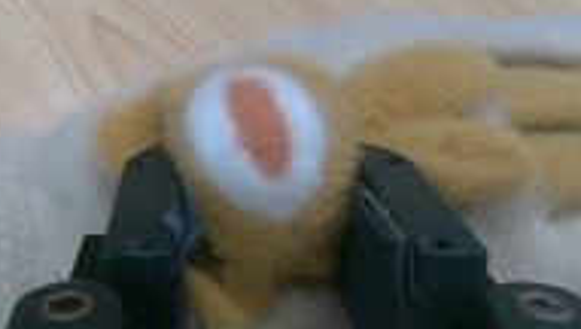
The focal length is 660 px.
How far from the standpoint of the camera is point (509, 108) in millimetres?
118

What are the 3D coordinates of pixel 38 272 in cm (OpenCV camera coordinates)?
(-4.4, 1.9, 11.0)

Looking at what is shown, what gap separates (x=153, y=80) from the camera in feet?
0.532

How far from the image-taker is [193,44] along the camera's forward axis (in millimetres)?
169

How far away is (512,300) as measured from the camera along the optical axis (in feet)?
0.244

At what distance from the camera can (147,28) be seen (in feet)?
0.558

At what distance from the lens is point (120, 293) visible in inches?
2.86

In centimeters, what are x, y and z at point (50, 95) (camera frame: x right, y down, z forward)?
(-6.0, -1.7, 15.8)

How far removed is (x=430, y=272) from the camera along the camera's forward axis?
75mm

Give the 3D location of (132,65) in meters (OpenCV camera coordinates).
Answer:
(-0.040, -0.025, 0.164)

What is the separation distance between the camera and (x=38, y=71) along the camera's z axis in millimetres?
161

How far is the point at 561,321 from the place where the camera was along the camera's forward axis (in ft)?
0.234
